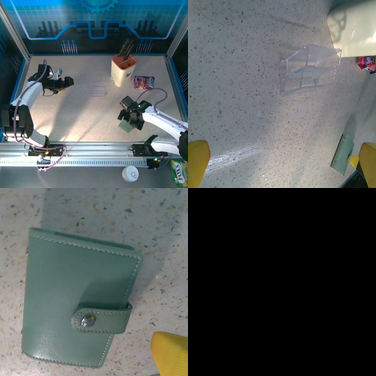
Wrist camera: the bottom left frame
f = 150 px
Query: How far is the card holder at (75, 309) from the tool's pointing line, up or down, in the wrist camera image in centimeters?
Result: Up: 0.8 cm
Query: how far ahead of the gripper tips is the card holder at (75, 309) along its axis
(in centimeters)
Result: 2.1 cm
